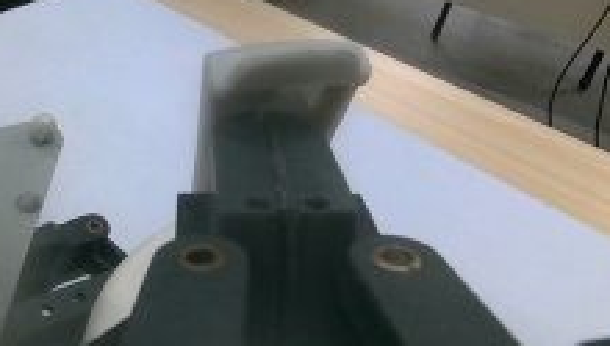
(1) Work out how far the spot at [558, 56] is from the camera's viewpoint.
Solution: 182.5 centimetres
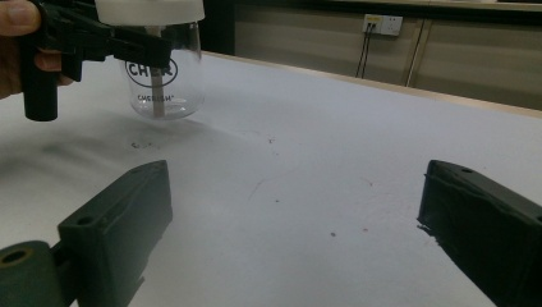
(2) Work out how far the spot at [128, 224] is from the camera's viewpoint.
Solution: 6.8 centimetres
